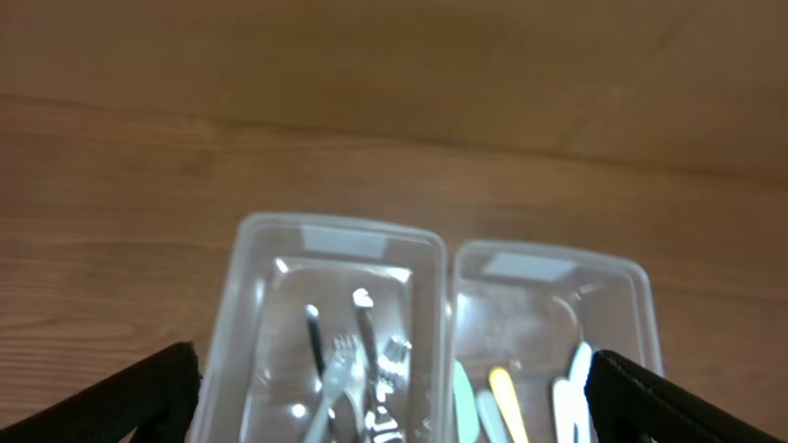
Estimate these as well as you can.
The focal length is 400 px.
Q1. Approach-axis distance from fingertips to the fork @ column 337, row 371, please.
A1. 22.1 centimeters

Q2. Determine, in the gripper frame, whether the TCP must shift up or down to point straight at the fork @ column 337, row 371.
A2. down

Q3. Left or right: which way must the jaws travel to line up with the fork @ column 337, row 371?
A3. left

